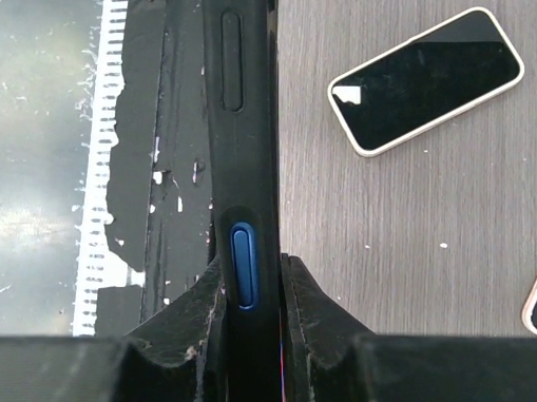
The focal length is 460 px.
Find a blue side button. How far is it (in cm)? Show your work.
Pixel: (242, 231)
Edges: (241, 222), (249, 309)
Apparent size = sqrt((249 - 241)**2 + (309 - 222)**2) = 87 px
Actual size ~ 1.9 cm
Depth = focal length * actual size / apparent size = 460 * 1.9 / 87 = 10.0 cm
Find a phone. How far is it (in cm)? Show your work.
Pixel: (457, 64)
Edges: (341, 123), (508, 39)
Apparent size = sqrt((508 - 341)**2 + (123 - 39)**2) = 187 px
Actual size ~ 15.3 cm
Depth = focal length * actual size / apparent size = 460 * 15.3 / 187 = 37.6 cm
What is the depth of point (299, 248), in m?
0.400
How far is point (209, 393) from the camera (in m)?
0.070
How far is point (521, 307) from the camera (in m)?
0.364
